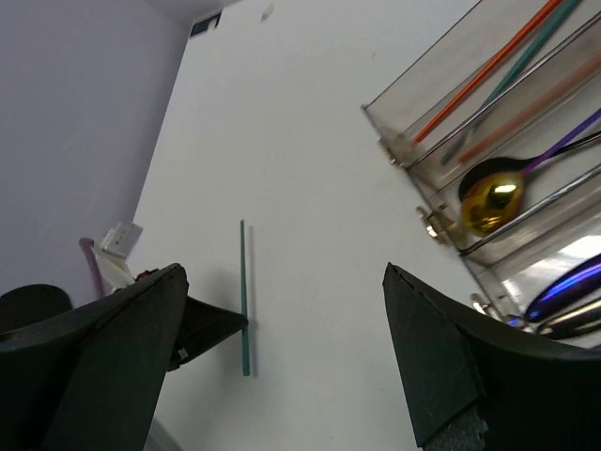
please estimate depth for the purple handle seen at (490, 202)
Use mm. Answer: 280 mm.
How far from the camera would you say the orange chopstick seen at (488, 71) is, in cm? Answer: 31.8 cm.
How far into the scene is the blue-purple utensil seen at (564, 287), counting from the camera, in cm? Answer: 24.3 cm.
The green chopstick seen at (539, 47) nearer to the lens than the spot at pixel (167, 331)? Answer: Nope.
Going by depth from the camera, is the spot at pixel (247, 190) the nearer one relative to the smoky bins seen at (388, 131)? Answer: Nope.
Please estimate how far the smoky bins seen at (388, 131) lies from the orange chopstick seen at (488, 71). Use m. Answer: 0.105 m.
